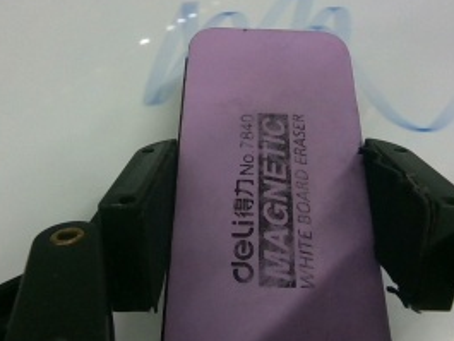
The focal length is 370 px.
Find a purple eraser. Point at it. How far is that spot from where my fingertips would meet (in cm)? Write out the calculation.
Where the fingertips would meet: pixel (266, 180), depth ≈ 11.4 cm
Purple eraser: pixel (276, 287), depth ≈ 7.7 cm
Ahead = object depth - fingertip depth = 7.7 - 11.4 = -3.7 cm
Right of the fingertips ≈ -0.1 cm
Down from the fingertips ≈ 2.0 cm
Total distance = sqrt(ahead^2 + right^2 + down^2) = sqrt((-3.7)^2 + (-0.1)^2 + 2.0^2) = 4.2 cm
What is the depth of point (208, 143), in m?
0.091
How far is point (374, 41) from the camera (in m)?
0.154
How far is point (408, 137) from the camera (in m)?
0.135
